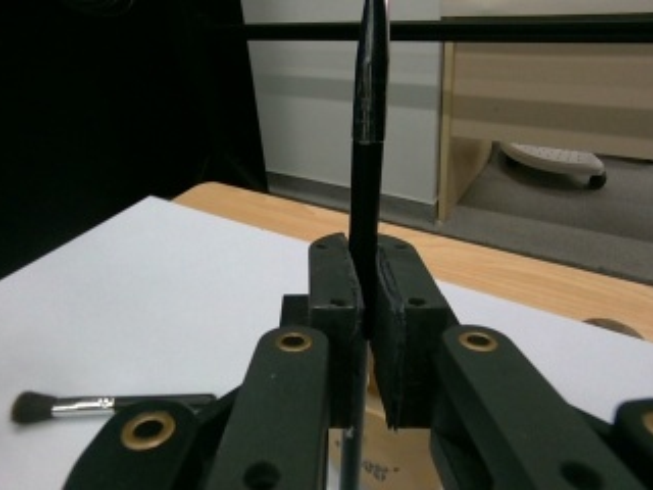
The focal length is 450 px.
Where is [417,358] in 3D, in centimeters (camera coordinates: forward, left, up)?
(8.0, -1.6, -2.0)

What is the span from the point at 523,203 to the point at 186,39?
1281 millimetres

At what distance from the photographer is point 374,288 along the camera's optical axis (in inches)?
3.98

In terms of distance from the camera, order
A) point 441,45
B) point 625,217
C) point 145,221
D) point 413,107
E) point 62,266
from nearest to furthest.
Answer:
point 62,266 < point 145,221 < point 441,45 < point 413,107 < point 625,217

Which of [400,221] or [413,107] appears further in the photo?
[400,221]

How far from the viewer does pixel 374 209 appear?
0.318 ft

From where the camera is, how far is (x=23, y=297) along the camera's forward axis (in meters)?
0.440

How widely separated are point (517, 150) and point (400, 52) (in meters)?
0.759

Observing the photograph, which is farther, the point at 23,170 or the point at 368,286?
the point at 23,170

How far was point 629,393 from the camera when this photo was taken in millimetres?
291

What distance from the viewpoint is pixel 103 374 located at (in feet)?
1.133

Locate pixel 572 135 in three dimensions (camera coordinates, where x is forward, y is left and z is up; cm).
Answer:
(127.5, -70.5, 31.3)

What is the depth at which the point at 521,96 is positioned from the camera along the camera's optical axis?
1.280 meters

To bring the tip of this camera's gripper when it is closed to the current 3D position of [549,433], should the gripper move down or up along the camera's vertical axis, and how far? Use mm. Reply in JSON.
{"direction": "down", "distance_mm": 16}

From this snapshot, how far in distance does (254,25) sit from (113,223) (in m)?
0.852

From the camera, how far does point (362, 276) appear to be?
0.340ft

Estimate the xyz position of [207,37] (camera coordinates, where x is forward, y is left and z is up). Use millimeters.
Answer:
(1315, 357, 620)

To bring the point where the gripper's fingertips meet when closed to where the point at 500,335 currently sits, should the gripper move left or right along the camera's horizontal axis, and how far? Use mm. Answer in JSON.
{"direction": "right", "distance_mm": 22}

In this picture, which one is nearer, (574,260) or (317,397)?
(317,397)

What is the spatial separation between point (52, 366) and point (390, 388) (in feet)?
1.213

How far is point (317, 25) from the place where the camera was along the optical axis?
42.52 inches

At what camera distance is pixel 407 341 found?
7.9 cm

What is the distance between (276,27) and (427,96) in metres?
0.513

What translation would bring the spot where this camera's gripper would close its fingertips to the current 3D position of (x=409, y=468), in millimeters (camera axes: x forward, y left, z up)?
(110, -34, -106)

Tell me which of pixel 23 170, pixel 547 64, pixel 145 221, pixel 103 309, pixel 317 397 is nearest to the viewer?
pixel 317 397

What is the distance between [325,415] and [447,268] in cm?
40.4

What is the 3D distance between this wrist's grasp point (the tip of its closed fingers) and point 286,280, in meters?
0.315
